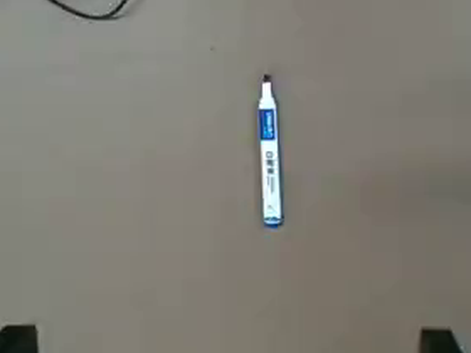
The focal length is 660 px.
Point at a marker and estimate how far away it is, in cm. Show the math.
Position in the image: (266, 110)
Edges: (265, 76), (273, 227)
Span in the image = √((273 - 265)² + (227 - 76)²) = 151 px
Physical span ≈ 13.6 cm
Depth = focal length · physical span / span in the image = 660 · 13.6 / 151 = 59.4 cm
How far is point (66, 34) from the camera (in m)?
0.591
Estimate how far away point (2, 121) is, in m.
0.603
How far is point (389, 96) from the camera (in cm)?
58.1
